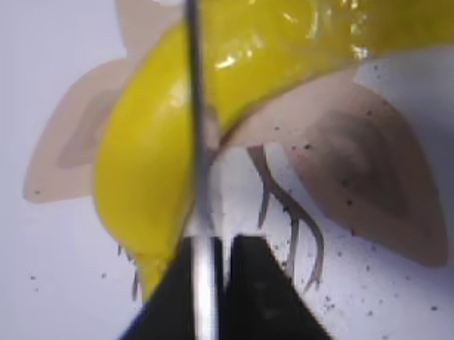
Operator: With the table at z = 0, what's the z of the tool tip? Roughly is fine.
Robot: approximately 11 cm
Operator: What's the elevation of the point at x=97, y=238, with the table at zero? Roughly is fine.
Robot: approximately 0 cm
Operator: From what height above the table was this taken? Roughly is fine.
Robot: approximately 23 cm
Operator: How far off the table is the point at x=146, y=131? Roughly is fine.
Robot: approximately 3 cm
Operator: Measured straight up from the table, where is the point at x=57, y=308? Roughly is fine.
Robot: approximately 0 cm
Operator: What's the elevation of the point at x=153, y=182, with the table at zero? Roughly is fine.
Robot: approximately 3 cm
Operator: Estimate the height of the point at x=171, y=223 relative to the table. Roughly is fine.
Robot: approximately 2 cm
